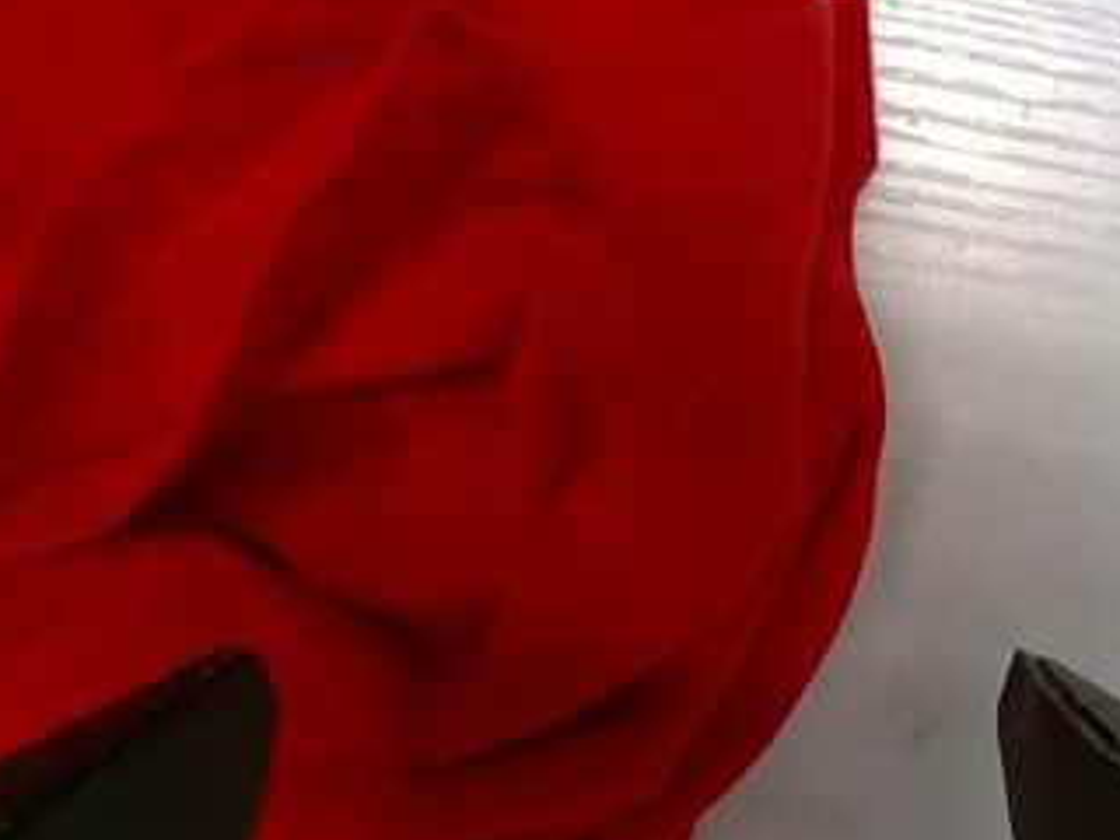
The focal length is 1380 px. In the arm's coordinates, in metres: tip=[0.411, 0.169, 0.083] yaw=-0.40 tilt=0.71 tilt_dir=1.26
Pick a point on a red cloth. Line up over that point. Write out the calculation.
Red cloth: at (103, 285)
Spot straight below the gripper: (651, 644)
Offset right in the image ≈ -0.065 m
Offset up in the image ≈ 0.043 m
Image right, in the arm's axes = (cos(yaw), sin(yaw)) = (cos(-0.40), sin(-0.40)) = (0.921, -0.389)
Image up, in the arm's axes = (-sin(yaw), cos(yaw)) = (0.389, 0.921)
Move = offset right * image right + offset up * image up = -0.065 * (0.921, -0.389) + 0.043 * (0.389, 0.921) = (-0.043, 0.065) m
Goal = tip + move = (0.411, 0.169) + (-0.043, 0.065) = (0.368, 0.234) m
Distance to move = sqrt((-0.043)^2 + 0.065^2) = 0.078 m
Lined up before the move (within 0.02 m)? 0.078 >= 0.02, so no
